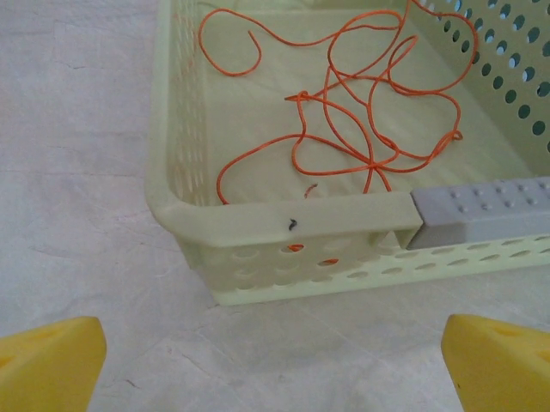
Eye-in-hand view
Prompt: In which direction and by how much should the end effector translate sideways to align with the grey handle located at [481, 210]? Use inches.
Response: From here, 2.0in right.

